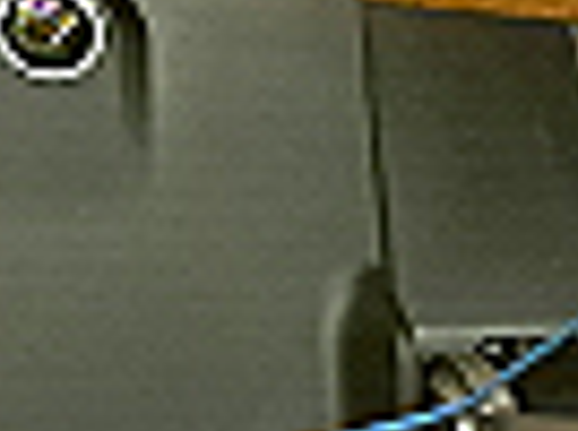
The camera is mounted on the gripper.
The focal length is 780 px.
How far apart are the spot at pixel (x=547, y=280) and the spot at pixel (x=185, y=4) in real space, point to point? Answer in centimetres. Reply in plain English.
Going straight from the spot at pixel (x=547, y=280) to the spot at pixel (x=185, y=4) covers 27.0 cm.
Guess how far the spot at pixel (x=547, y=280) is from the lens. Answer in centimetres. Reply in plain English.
Along the camera's viewing axis, the spot at pixel (x=547, y=280) is 47.8 cm out.
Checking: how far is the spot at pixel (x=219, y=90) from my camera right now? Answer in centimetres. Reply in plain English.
Along the camera's viewing axis, the spot at pixel (x=219, y=90) is 44.9 cm out.
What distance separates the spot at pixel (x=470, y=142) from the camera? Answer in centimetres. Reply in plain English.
The estimated depth of the spot at pixel (x=470, y=142) from the camera is 50.4 cm.
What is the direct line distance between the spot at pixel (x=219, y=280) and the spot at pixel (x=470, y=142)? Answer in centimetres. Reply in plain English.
The distance separating the spot at pixel (x=219, y=280) and the spot at pixel (x=470, y=142) is roughly 19.5 cm.
